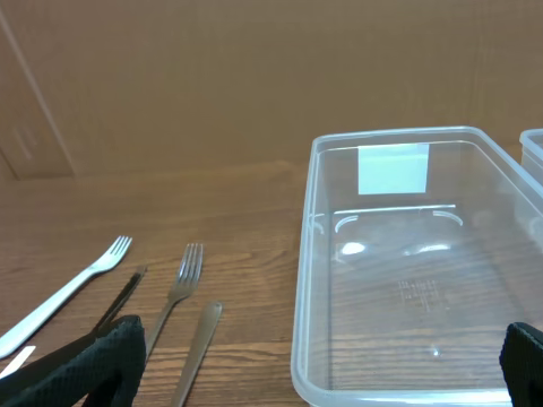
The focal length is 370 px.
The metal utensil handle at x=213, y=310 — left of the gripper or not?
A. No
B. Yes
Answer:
B.
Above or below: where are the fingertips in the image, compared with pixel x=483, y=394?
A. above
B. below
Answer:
A.
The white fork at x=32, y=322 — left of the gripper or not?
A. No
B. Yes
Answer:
B.
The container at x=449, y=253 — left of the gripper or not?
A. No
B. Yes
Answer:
A.
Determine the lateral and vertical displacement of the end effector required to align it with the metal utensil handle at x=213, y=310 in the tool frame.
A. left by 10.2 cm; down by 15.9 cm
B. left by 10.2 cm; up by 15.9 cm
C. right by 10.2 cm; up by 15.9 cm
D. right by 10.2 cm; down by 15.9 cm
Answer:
A.
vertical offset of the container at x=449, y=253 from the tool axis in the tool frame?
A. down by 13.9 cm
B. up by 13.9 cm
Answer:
A.
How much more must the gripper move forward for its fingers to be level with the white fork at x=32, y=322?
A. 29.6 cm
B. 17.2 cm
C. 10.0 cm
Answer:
B.
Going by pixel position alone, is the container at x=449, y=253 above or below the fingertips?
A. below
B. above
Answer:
B.
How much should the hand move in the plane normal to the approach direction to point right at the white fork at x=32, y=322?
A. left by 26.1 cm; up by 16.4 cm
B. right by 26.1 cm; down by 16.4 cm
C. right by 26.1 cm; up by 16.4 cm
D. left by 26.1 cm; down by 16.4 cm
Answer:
D.
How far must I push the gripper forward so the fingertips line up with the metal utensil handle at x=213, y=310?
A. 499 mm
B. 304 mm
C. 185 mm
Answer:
C.
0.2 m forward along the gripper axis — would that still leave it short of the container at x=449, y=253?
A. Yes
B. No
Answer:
A.
